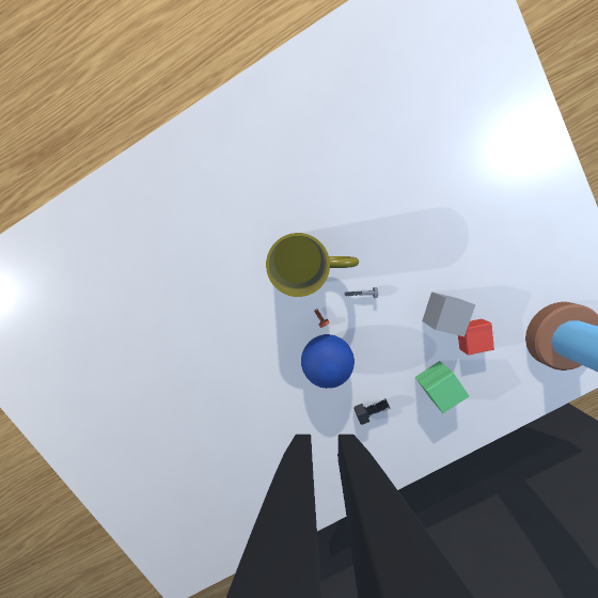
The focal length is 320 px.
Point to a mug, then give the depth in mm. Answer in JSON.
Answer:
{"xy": [301, 264], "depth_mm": 404}

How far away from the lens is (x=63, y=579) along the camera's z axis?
4.337 feet

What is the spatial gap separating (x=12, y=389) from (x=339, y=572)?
718 millimetres

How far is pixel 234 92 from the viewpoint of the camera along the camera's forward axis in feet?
1.21

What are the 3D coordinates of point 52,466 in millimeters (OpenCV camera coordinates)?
(-356, 242, 459)

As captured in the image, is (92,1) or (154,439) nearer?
(154,439)

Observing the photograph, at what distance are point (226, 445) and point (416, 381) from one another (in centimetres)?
28.5

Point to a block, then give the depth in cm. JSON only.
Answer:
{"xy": [447, 314], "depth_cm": 38.1}

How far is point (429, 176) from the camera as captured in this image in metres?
0.39

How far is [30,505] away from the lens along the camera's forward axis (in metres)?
1.25

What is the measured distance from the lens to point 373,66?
36.6 cm

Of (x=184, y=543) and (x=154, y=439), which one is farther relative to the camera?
(x=184, y=543)

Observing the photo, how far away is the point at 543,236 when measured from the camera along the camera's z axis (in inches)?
15.97

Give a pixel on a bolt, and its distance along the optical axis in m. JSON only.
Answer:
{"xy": [320, 318], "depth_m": 0.413}

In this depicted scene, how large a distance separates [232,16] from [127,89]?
38.4 centimetres

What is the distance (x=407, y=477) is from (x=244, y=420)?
0.26m

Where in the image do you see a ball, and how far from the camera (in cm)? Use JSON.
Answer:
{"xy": [327, 361], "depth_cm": 36.6}

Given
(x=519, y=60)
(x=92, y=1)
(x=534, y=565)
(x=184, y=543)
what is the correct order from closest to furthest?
(x=519, y=60) < (x=184, y=543) < (x=534, y=565) < (x=92, y=1)

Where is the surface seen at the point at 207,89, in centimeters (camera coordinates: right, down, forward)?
(-28.2, -64.8, 98.0)

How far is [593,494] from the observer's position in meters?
0.57

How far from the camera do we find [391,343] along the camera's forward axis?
43.0 centimetres
